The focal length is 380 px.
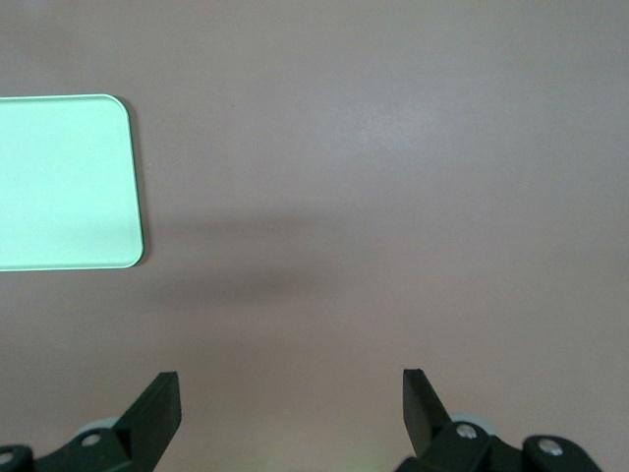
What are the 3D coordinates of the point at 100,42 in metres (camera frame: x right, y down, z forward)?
(-0.318, -0.287, 0.554)

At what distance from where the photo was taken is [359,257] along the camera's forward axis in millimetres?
607

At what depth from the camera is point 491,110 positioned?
0.560 meters

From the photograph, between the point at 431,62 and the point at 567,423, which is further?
the point at 567,423

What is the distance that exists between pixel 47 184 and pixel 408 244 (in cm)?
57.4

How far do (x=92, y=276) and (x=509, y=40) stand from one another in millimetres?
738

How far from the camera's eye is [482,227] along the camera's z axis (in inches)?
23.33

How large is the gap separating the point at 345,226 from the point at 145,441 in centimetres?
49.5

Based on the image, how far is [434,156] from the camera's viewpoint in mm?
574

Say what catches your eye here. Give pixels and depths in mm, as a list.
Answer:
- tray [59,182]: 590 mm

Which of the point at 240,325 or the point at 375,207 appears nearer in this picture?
the point at 375,207

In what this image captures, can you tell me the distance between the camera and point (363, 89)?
559 mm

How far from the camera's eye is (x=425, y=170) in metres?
0.579

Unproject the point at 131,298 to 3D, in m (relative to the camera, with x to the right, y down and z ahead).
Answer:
(-0.308, 0.101, 0.628)

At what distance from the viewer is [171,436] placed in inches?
5.54

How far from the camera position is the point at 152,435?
124mm

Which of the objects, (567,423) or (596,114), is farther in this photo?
(567,423)

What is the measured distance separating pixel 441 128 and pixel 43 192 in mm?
624
